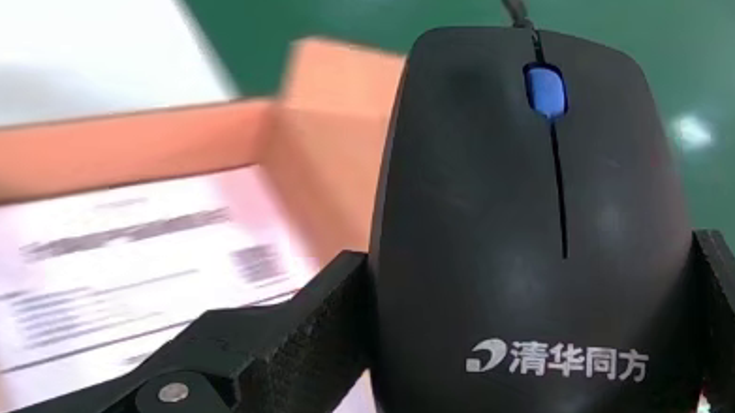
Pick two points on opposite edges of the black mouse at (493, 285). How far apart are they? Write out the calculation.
Physical size ≈ 5.5 cm
Edges: (375, 290), (695, 279)
Size in the image = √((695 - 375)² + (290 - 279)²) = 320 px
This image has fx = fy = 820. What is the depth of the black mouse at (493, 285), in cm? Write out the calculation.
Distance from the camera = focal length × physical size / size in the image = 820 × 5.5 / 320 = 14.1 cm
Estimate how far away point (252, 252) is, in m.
0.44
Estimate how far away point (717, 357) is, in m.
0.14
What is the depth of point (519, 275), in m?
0.13
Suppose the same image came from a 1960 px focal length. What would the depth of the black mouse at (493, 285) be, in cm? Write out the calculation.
Distance from the camera = focal length × physical size / size in the image = 1960 × 5.5 / 320 = 33.7 cm
